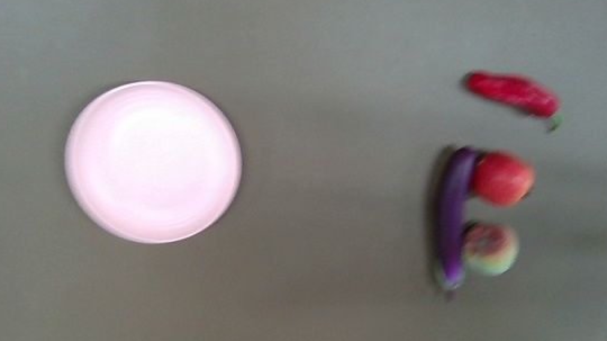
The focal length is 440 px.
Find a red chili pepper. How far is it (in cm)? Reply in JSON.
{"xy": [517, 90], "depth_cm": 58.4}
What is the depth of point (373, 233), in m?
0.651
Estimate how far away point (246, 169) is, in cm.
57.4
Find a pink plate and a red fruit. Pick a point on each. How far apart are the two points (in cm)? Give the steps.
Pink plate: pixel (153, 158), depth: about 54.0 cm
Red fruit: pixel (503, 179), depth: about 58.9 cm
Gap in the image plane: about 46.0 cm
Depth gap = 58.9 - 54.0 = 4.9 cm
Straight-line distance = sqrt(gap in the image plane^2 + depth gap^2) = sqrt(46.0^2 + 4.9^2) = 46.3 cm
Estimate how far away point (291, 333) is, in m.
0.686
